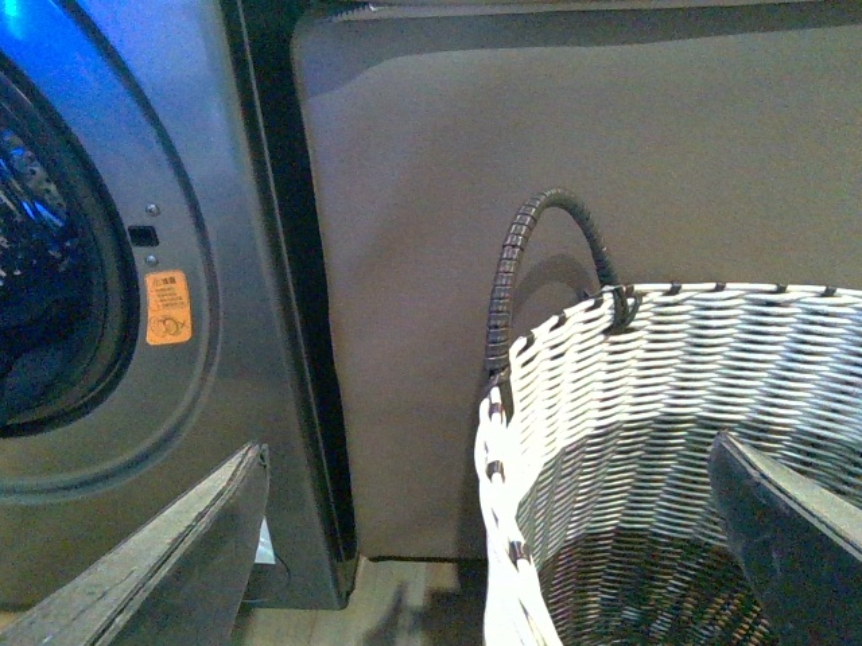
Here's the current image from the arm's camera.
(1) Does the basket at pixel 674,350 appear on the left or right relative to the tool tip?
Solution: right
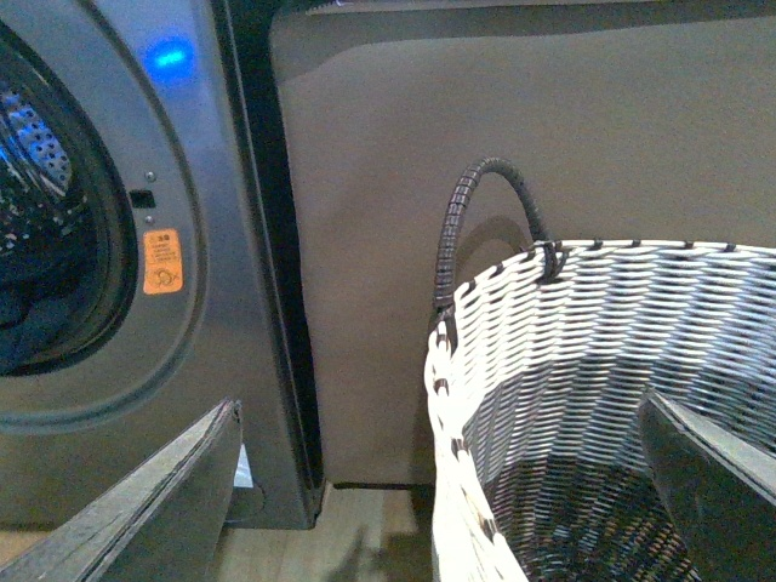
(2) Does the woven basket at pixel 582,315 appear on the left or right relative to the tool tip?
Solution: right
